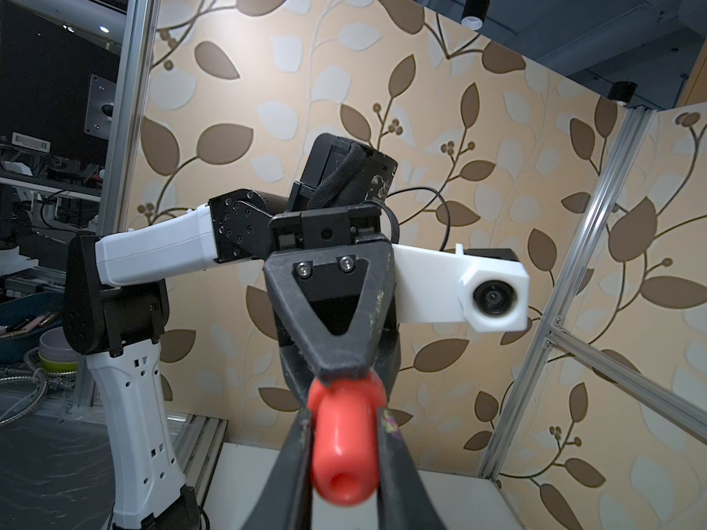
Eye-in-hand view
Is the spot at (302,463) further back in the scene than the spot at (537,270)? Write 1 for yes and 0 for no.

0

If you stretched a string from the spot at (562,92) straight to the spot at (237,284), how long would it be? In inches, please.

Just about 33.1 inches.

camera to the spot at (149,169) distance pls
In inches, please.

22.9 inches, roughly.

